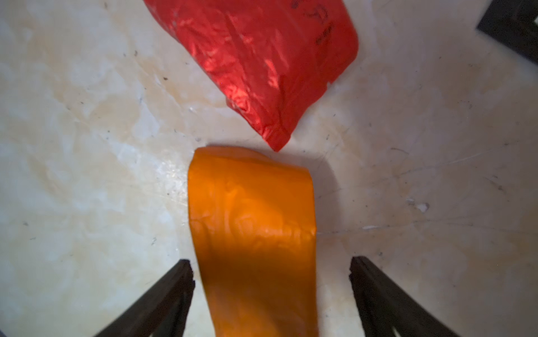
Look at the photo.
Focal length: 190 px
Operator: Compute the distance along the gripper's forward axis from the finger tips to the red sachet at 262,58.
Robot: 1.9 centimeters
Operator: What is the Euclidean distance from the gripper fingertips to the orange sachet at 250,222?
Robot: 3.3 centimeters
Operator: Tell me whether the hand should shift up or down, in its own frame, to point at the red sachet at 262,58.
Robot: up
